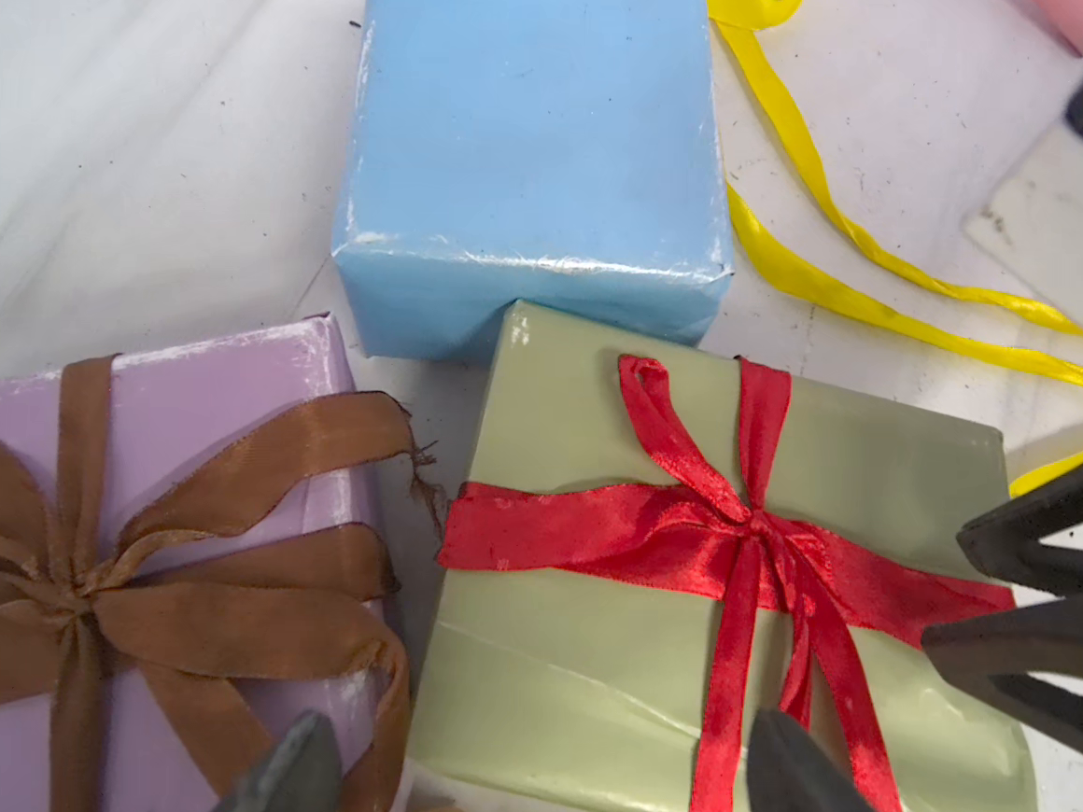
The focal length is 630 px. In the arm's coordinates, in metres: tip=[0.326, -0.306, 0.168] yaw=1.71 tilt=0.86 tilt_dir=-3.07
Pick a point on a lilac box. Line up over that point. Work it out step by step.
Lilac box: at (215, 413)
Going straight down, the gripper lands at: (532, 712)
Error right in the image ≈ -0.091 m
Error up in the image ≈ 0.073 m
Image right, in the arm's axes = (cos(yaw), sin(yaw)) = (cos(1.71), sin(1.71)) = (-0.139, 0.990)
Image up, in the arm's axes = (-sin(yaw), cos(yaw)) = (-0.990, -0.139)
Move = error right × image right + error up × image up = -0.091 × (-0.139, 0.990) + 0.073 × (-0.990, -0.139) = (-0.060, -0.100) m
Goal = tip + move = (0.326, -0.306) + (-0.060, -0.100) = (0.266, -0.406) m
Distance to move = √((-0.060)² + (-0.100)²) = 0.117 m
Already lined up (within 0.02 m)? 0.117 ≥ 0.02, so no
